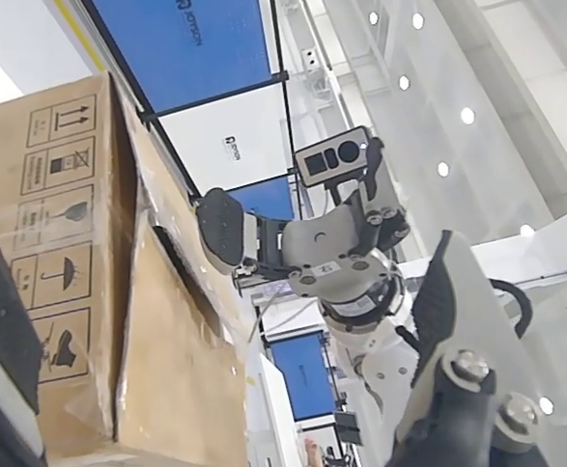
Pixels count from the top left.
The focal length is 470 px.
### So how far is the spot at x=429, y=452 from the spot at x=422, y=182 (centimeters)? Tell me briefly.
I'd say 738.6 centimeters.

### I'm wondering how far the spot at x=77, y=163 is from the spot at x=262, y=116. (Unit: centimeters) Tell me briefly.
I'd say 350.2 centimeters.

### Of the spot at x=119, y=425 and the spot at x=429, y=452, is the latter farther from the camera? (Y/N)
N

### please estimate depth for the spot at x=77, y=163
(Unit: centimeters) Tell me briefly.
It's 26.0 centimeters away.

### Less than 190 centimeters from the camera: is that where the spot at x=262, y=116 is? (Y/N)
N

